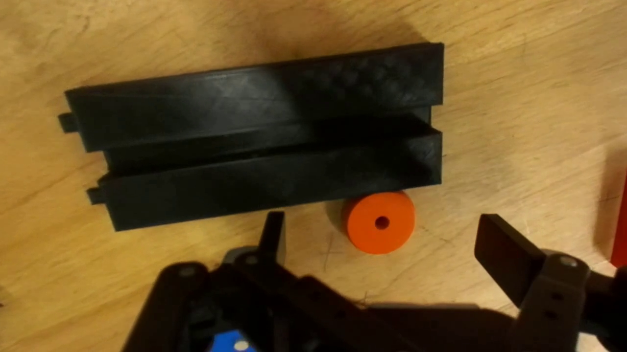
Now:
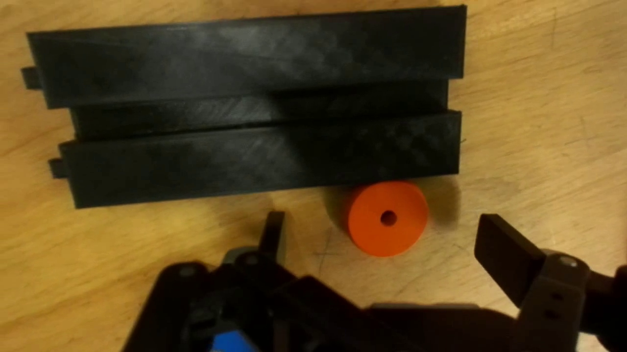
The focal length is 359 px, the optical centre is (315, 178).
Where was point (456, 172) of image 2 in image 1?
[440, 182]
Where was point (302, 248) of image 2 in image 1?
[308, 249]
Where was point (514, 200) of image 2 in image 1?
[492, 199]
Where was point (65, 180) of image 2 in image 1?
[103, 206]
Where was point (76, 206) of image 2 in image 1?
[116, 229]
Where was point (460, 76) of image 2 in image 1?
[440, 103]
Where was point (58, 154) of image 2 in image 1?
[95, 185]
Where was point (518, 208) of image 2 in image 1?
[496, 205]
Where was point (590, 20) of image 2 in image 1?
[556, 41]
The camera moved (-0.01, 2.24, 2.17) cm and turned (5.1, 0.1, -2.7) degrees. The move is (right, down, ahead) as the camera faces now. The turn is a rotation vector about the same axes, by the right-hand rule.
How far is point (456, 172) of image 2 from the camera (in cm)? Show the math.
Same point in image 1: (440, 182)
Lens distortion: small
With the camera's turn undone = (440, 182) rotated by (-5.1, -0.1, 2.7) degrees = (439, 220)
Shift in y = 220 − 172 = 48 px
Pixels from centre = 220 − 178 = 42 px
Depth = (focal length × move down − pixels from centre × move ahead) / shift = (359 × 2.24 − 42 × 2.17) / 48 = (804.16 − 91.14) / 48 = 713.02 / 48 = 14.9 cm
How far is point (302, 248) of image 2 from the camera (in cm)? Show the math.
Same point in image 1: (308, 249)
Lens distortion: small
With the camera's turn undone = (308, 249) rotated by (-5.1, -0.1, 2.7) degrees = (303, 282)
Shift in y = 282 − 248 = 34 px
Pixels from centre = 282 − 178 = 104 px
Depth = (focal length × move down − pixels from centre × move ahead) / shift = (359 × 2.24 − 104 × 2.17) / 34 = (804.16 − 225.68) / 34 = 578.48 / 34 = 17.0 cm
